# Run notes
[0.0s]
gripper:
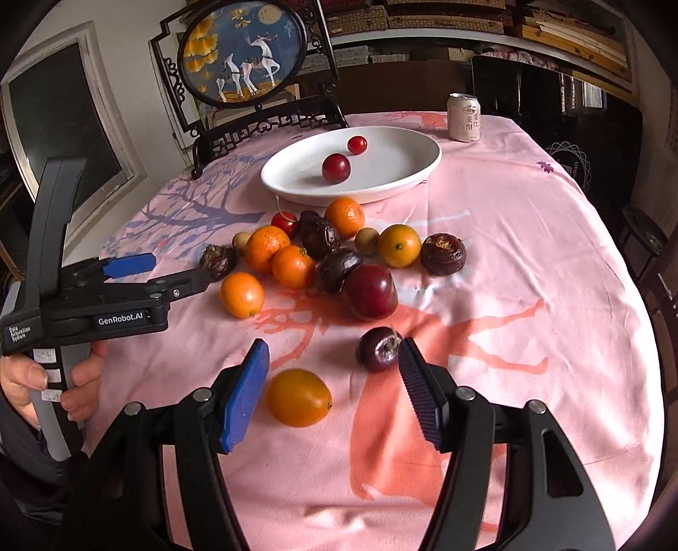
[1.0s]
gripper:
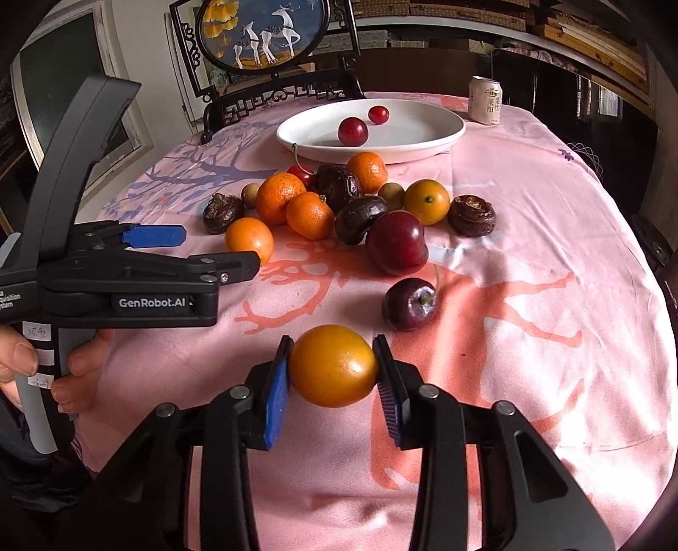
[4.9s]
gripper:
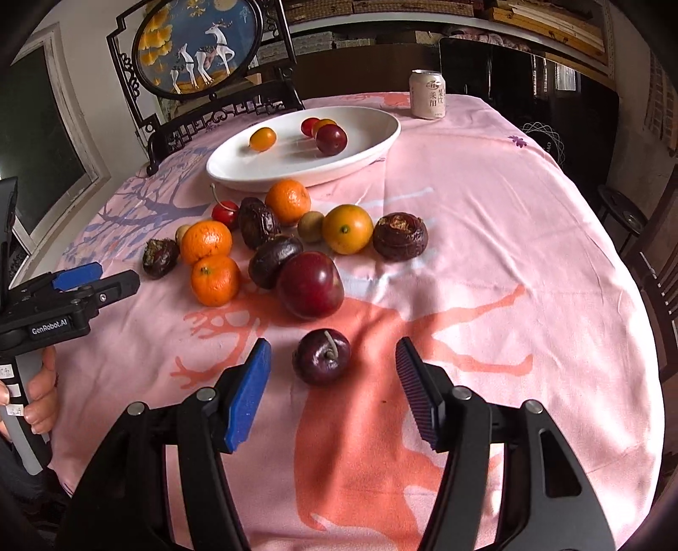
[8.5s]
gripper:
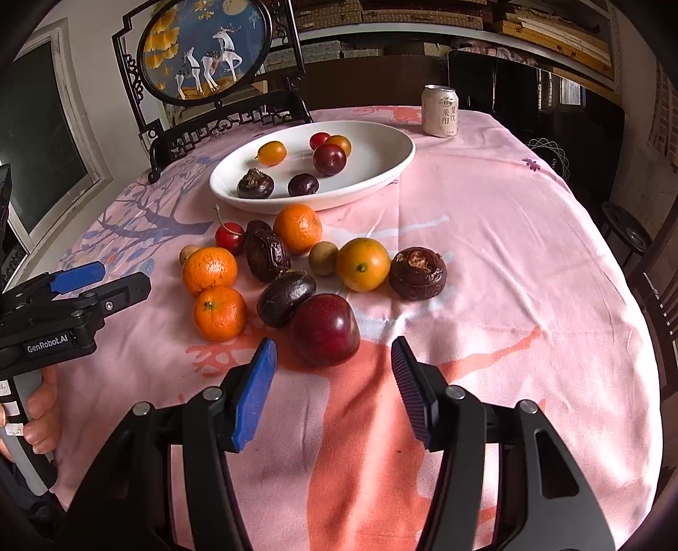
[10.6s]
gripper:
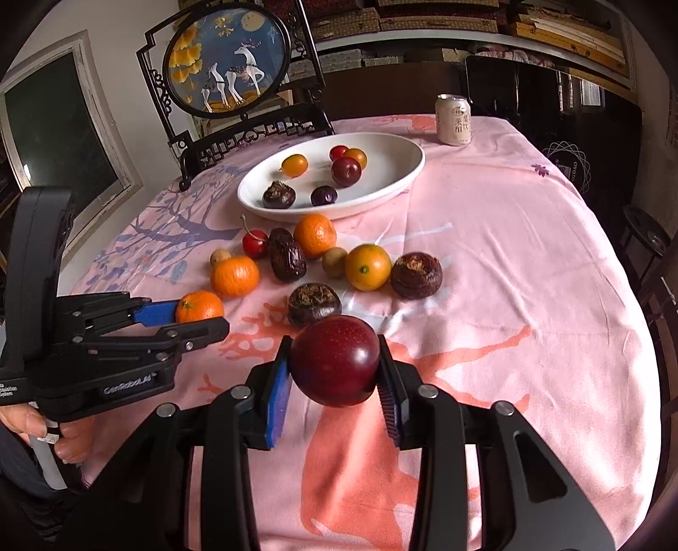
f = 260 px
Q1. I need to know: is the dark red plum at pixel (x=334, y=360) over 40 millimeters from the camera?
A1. Yep.

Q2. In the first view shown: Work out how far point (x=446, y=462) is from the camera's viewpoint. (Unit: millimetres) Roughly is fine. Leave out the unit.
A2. 109

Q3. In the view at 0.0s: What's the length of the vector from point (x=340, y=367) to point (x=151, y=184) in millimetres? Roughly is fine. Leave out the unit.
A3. 1518

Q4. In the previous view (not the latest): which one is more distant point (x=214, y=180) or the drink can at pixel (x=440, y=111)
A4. drink can at pixel (x=440, y=111)

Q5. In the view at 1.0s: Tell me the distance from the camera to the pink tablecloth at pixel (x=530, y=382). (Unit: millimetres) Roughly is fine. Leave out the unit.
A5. 101

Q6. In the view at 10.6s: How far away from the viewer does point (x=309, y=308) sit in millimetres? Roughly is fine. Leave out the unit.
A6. 178

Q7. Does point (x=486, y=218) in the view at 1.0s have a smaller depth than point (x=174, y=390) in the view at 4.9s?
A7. Nope.

